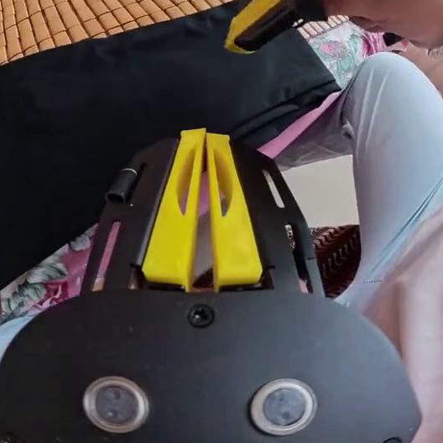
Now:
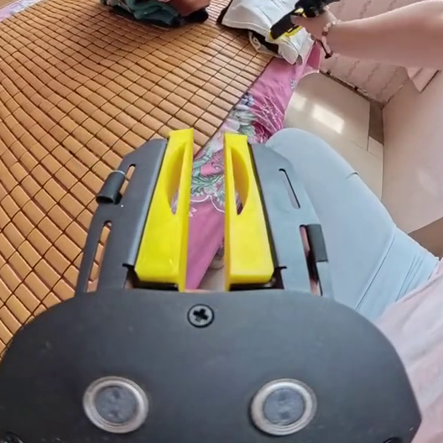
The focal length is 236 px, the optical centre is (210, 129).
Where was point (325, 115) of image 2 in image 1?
hidden
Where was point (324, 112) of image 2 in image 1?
hidden
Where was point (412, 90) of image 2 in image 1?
out of view
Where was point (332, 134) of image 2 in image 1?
hidden
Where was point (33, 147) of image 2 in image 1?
out of view
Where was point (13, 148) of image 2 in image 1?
out of view
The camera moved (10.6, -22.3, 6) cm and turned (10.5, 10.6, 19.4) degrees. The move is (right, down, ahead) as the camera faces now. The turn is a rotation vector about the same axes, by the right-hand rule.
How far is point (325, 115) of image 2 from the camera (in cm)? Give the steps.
Match in image 1: hidden, so can't triangulate
Depth ≈ 155.2 cm
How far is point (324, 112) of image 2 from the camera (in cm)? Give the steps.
Match in image 1: hidden, so can't triangulate
Depth ≈ 157.2 cm
